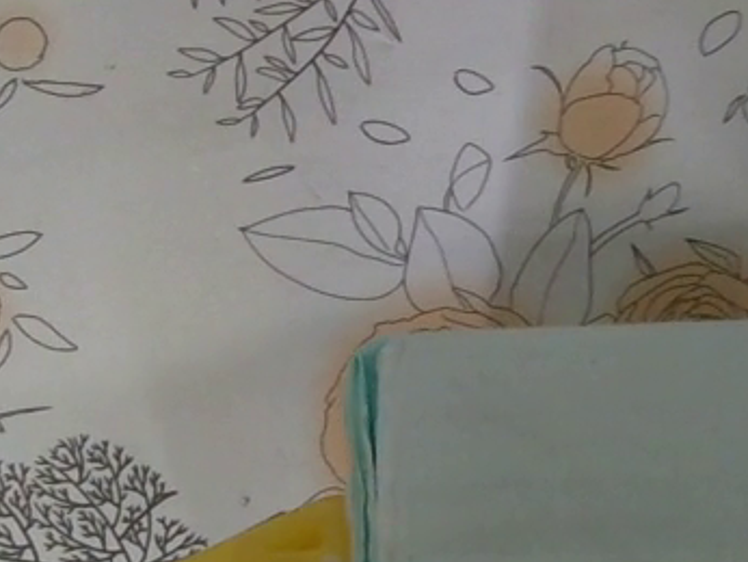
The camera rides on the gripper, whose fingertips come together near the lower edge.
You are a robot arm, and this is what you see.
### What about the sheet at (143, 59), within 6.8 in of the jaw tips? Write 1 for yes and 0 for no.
1

